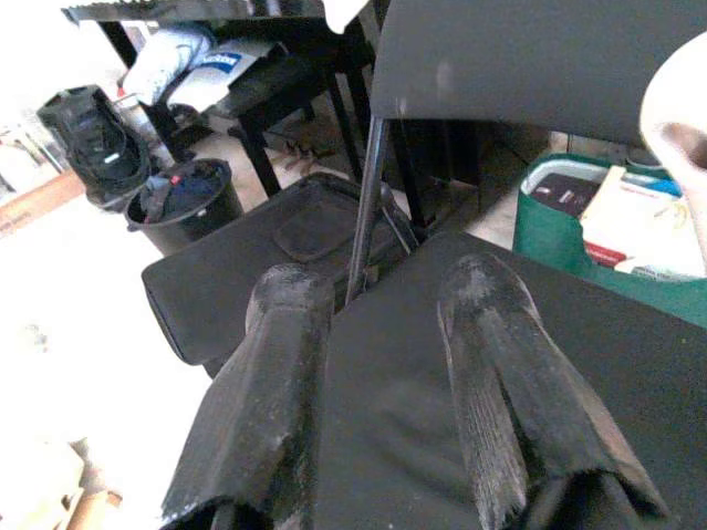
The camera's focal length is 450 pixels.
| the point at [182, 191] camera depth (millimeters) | 1150 |
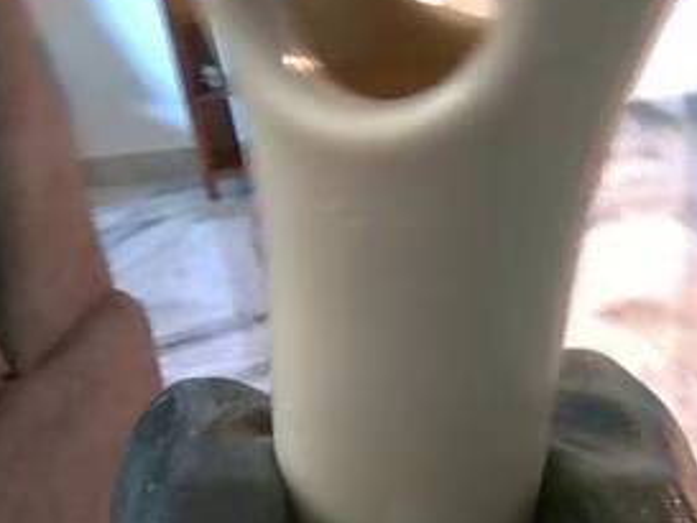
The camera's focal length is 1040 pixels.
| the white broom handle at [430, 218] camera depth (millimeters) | 62 |
